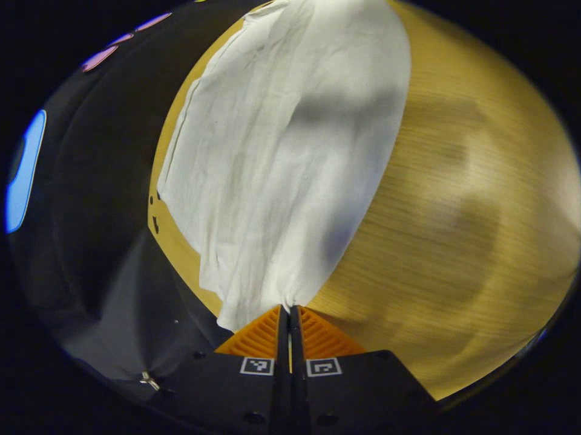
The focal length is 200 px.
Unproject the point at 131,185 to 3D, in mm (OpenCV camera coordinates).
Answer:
(-391, -90, 349)

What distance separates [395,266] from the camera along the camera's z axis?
92 mm

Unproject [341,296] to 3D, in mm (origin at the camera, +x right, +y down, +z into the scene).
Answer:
(33, 58, 113)

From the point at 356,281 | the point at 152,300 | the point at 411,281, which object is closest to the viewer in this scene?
the point at 411,281

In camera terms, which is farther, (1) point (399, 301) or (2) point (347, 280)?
(2) point (347, 280)

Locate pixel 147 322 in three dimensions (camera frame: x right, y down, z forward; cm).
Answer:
(-36.2, 29.9, 31.6)

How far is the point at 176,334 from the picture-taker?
1.130ft

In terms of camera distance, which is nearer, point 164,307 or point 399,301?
point 399,301

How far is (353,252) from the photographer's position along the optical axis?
0.11 metres

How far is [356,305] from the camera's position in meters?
0.11

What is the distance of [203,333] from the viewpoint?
385 millimetres

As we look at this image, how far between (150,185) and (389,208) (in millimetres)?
516

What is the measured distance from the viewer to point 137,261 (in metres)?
0.37

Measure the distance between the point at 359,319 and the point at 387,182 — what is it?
0.320 ft

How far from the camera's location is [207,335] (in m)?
0.39

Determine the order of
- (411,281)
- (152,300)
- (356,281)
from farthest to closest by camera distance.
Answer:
(152,300)
(356,281)
(411,281)

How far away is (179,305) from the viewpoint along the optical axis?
1.299 feet

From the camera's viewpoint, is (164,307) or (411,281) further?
(164,307)

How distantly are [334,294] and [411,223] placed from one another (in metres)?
0.07

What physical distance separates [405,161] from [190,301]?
1.800 feet

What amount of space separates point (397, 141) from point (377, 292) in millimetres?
97

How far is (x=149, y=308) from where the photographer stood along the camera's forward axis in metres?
0.34

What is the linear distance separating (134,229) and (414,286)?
1.848 feet
